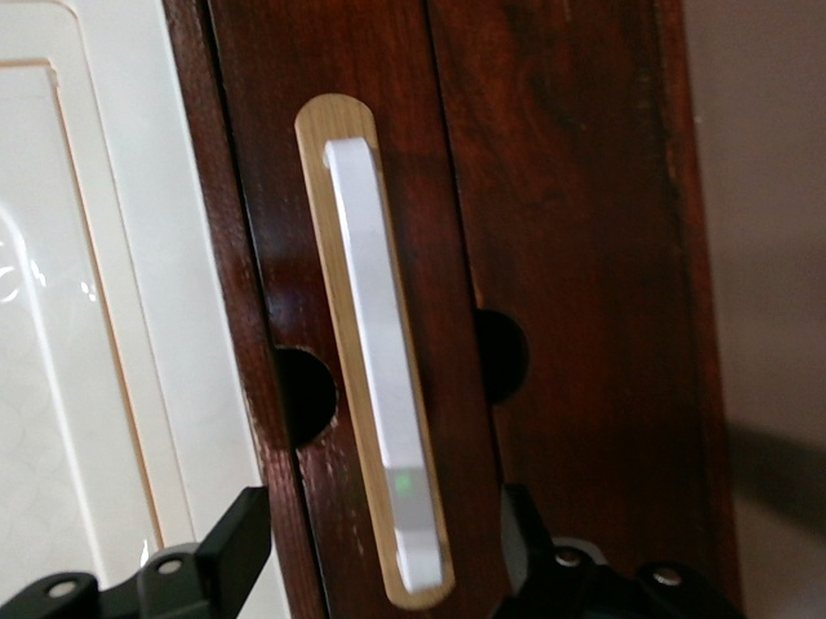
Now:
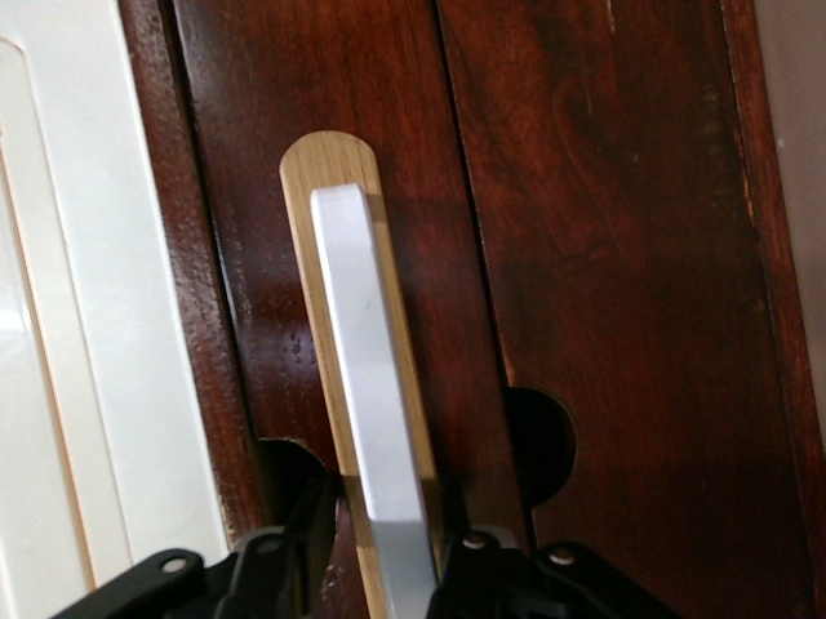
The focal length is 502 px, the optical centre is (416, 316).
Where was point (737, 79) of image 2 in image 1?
[666, 64]
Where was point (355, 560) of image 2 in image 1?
[354, 447]
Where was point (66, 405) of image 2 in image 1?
[116, 316]
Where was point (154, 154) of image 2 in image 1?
[189, 108]
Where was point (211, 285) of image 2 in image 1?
[237, 219]
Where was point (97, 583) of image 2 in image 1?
[144, 460]
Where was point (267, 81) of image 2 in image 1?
[285, 50]
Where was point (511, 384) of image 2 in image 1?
[480, 307]
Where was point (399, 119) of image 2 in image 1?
[393, 86]
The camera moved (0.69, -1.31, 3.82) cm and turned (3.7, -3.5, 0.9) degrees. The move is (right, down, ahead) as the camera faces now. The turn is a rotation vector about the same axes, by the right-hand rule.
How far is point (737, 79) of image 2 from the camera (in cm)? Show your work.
In image 1: (666, 64)
Lens distortion: small
With the camera's turn undone = (666, 64) rotated by (-3.7, 3.5, -0.9) degrees = (693, 92)
Shift in x = 693 − 737 = -44 px
Pixels from centre = 693 − 416 = 277 px
Depth = (focal length × move right − pixels from centre × move ahead) ÷ shift = (502 × 0.69 − 277 × 3.82) ÷ (-44) = (346.38 − 1058.14) ÷ (-44) = -711.76 ÷ (-44) = 16.2 cm
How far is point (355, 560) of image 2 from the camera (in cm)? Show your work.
In image 1: (354, 447)
Lens distortion: small
With the camera's turn undone = (354, 447) rotated by (-3.7, 3.5, -0.9) degrees = (386, 482)
Shift in y = 482 − 560 = -78 px
Pixels from centre = 482 − 316 = 166 px
Depth = (focal length × move down − pixels from centre × move ahead) ÷ shift = (502 × (-1.31) − 166 × 3.82) ÷ (-78) = (-657.62 − 634.12) ÷ (-78) = -1291.74 ÷ (-78) = 16.6 cm
